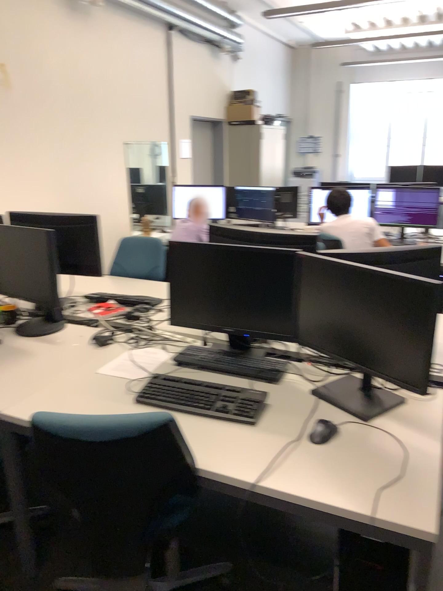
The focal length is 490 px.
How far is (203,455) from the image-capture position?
4.72ft

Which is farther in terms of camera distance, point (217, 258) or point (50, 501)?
point (50, 501)

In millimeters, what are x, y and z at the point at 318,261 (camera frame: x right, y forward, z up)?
(358, 1800, 103)

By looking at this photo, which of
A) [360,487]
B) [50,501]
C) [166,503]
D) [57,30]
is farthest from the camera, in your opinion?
[57,30]

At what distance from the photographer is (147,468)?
4.05ft

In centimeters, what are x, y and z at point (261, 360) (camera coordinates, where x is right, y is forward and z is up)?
(17, 207, -30)

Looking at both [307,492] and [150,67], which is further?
[150,67]

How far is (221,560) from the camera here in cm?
186

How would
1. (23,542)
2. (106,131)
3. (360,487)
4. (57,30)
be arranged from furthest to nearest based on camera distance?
1. (106,131)
2. (57,30)
3. (23,542)
4. (360,487)

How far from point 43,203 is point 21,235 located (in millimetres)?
1556

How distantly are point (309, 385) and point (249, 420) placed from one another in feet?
1.17

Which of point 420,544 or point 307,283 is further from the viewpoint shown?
point 307,283

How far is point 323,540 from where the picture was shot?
202cm

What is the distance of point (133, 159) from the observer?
489cm

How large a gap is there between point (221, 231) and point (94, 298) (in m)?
1.03

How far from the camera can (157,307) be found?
280cm

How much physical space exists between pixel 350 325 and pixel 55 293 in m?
1.46

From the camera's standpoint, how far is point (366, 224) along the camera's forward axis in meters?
4.09

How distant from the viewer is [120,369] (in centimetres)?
201

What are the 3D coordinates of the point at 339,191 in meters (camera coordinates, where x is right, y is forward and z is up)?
(1.11, 4.62, 0.91)

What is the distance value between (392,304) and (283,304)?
489 millimetres

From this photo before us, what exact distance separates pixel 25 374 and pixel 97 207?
8.99ft

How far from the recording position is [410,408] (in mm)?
1680
